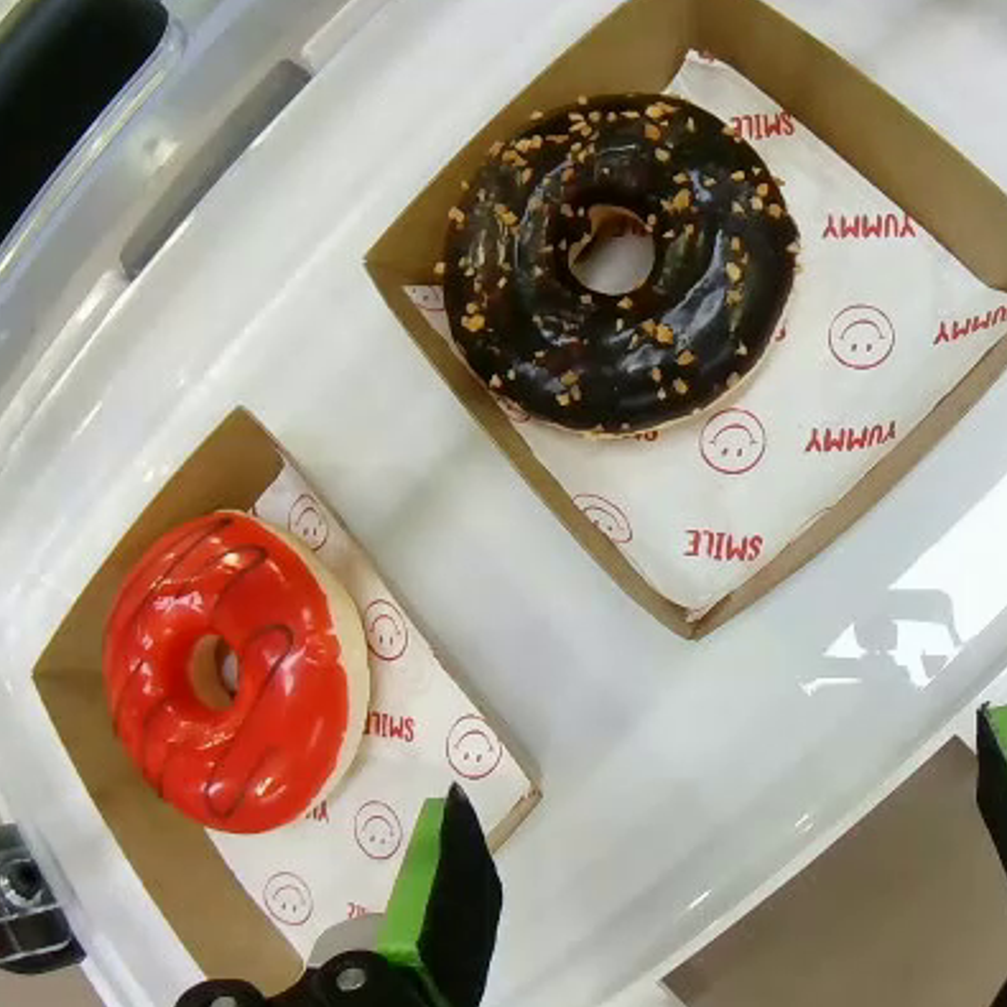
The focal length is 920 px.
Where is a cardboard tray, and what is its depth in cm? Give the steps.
Pixel: (687, 6)
Endpoints: (518, 94), (902, 478)
Size in the image = √((902 − 518)² + (478 − 94)²) = 543 px
Real size ≈ 14.5 cm
Depth = focal length × real size / size in the image = 920 × 14.5 / 543 = 24.6 cm
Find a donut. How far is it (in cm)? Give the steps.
Pixel: (608, 363)
Endpoints: (451, 326), (783, 201)
Size in the image = √((783 − 451)² + (326 − 201)²) = 355 px
Real size ≈ 9.1 cm
Depth = focal length × real size / size in the image = 920 × 9.1 / 355 = 23.6 cm
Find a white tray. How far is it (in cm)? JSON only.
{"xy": [702, 768], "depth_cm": 23.0}
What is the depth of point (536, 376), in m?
0.23
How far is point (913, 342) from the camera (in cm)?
23.1
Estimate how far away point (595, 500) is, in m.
0.24
